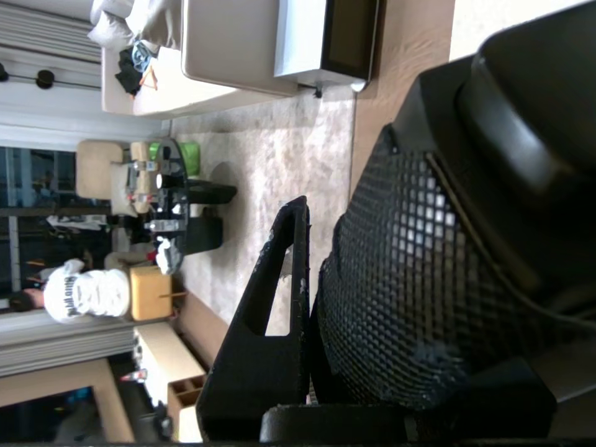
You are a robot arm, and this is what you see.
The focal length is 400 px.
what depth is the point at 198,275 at 361.7 cm
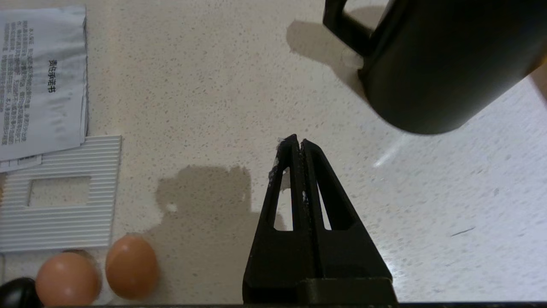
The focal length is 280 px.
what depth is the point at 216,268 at 28.2 cm
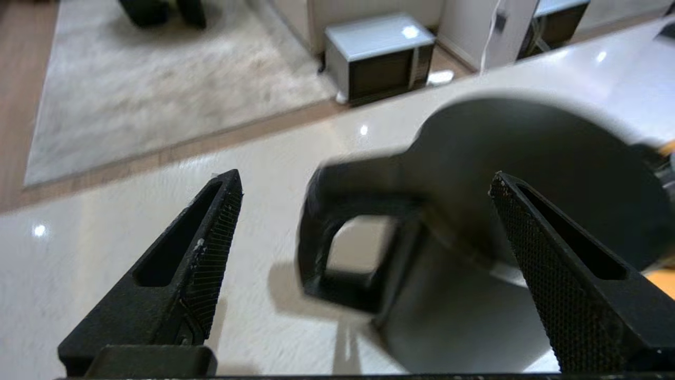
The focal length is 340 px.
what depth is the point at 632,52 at 55.1 cm
